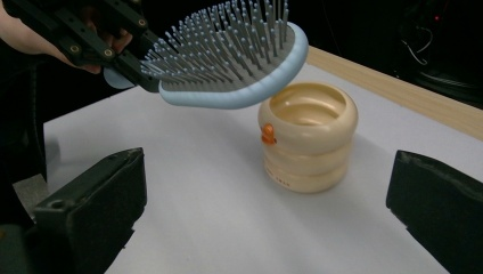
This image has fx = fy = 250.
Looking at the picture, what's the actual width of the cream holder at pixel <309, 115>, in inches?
3.5 inches

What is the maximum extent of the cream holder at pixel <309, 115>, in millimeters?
125 millimeters

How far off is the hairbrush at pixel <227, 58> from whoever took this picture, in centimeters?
14.0 centimeters

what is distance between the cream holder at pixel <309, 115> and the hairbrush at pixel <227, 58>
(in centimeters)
19.4 centimeters

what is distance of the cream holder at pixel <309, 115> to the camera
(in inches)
12.1 inches

